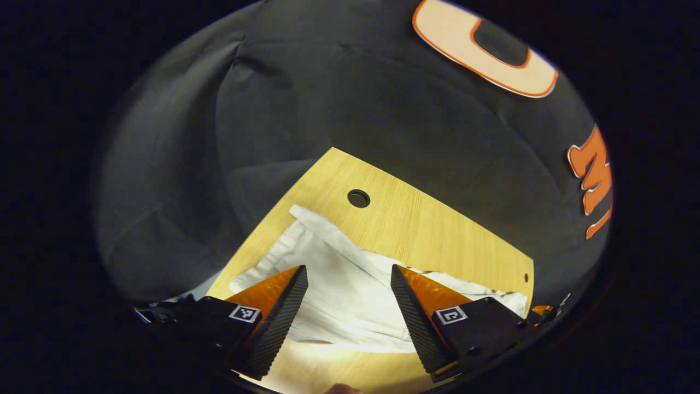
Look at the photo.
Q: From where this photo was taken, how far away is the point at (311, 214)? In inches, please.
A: About 12 in from the camera.
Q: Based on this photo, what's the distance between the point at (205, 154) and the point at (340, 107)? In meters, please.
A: 0.39 m
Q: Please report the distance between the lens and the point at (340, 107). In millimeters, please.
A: I'd estimate 392 mm.
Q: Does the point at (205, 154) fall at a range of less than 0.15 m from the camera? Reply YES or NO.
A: NO
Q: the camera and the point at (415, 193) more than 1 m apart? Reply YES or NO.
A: NO
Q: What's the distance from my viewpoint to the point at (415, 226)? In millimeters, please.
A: Maybe 418 mm.
